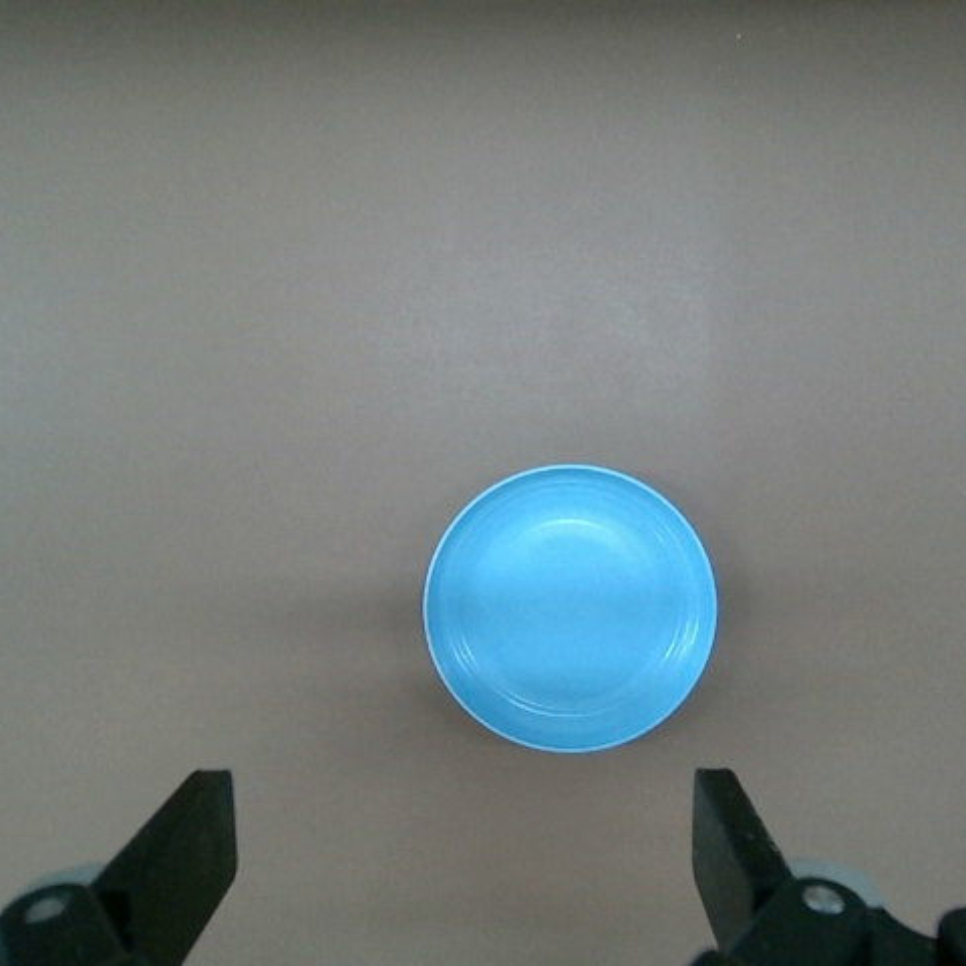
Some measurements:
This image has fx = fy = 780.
Input: How far does the TCP still need to travel forward to reach the level of the round mid-blue plate near [570, 592]?
Output: Still 374 mm.
Input: Is the round mid-blue plate near [570, 592] left or right of the gripper, and by how much?
Output: My estimate is 48 mm to the right.
